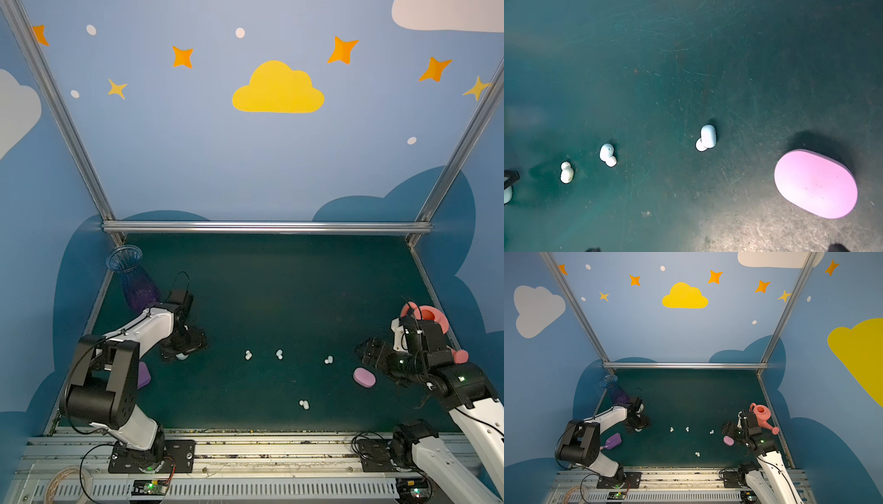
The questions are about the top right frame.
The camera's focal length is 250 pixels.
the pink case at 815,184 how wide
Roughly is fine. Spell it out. four centimetres
